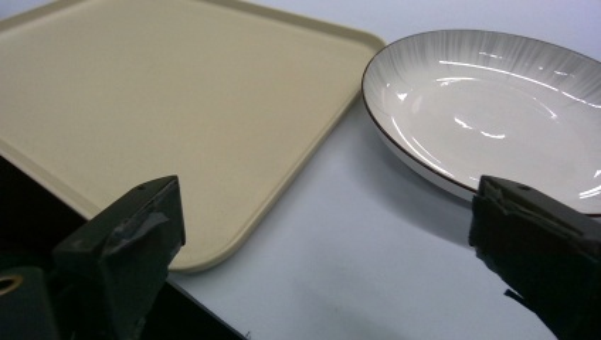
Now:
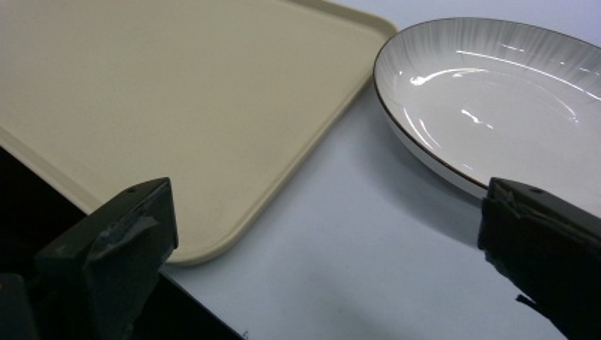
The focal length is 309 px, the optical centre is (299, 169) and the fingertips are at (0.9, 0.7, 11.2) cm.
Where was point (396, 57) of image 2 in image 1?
[384, 70]
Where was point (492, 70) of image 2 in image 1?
[477, 77]
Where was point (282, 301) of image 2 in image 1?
[283, 302]
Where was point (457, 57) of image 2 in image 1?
[443, 67]
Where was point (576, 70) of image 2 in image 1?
[555, 74]
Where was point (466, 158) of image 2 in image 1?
[455, 162]
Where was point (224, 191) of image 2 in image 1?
[225, 202]
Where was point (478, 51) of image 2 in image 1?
[463, 61]
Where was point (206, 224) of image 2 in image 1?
[209, 233]
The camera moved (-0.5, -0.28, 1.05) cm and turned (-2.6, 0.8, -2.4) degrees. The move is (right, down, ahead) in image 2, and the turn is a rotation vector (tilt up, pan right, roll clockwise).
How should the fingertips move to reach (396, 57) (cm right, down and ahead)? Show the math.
Match in image 1: (384, 70)
Lens distortion: small
Without the rotation = (384, 70) rotated by (2.6, -0.8, 2.4) degrees = (385, 58)
Shift in x = 385 - 396 = -11 px
Pixels from centre = 385 - 299 = 86 px
Depth = (focal length * move right - pixels from centre * move ahead) / shift = (309 * (-0.5) - 86 * 1.05) / (-11) = (-154.5 - 90.3) / (-11) = -244.8 / (-11) = 22.3 cm
Right of the camera = (x - centre x) * depth / focal length = (396 - 299) * 22.3 / 309 = 7.0 cm
Down from the camera = (y - centre y) * depth / focal length = (57 - 169) * 22.3 / 309 = -8.1 cm
Offset = (right, down, depth) - fingertips = (7.0, -8.1, 22.3) - (0.9, 0.7, 11.2) = (6.1, -8.8, 11.1) cm
Between the fingers? no
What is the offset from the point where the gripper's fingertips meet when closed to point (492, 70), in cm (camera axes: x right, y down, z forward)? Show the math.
Match in image 1: (477, 77)
Lens distortion: small
Without the rotation = (477, 77) rotated by (2.6, -0.8, 2.4) degrees = (478, 70)
Shift in x = 478 - 492 = -14 px
Pixels from centre = 478 - 299 = 179 px
Depth = (focal length * move right - pixels from centre * move ahead) / shift = (309 * (-0.5) - 179 * 1.05) / (-14) = (-154.5 - 187.95) / (-14) = -342.45 / (-14) = 24.5 cm
Right of the camera ~ 15.5 cm
Down from the camera ~ -7.9 cm
Offset = (right, down, depth) - fingertips = (15.5, -7.9, 24.5) - (0.9, 0.7, 11.2) = (14.6, -8.6, 13.3) cm
Between the fingers? no
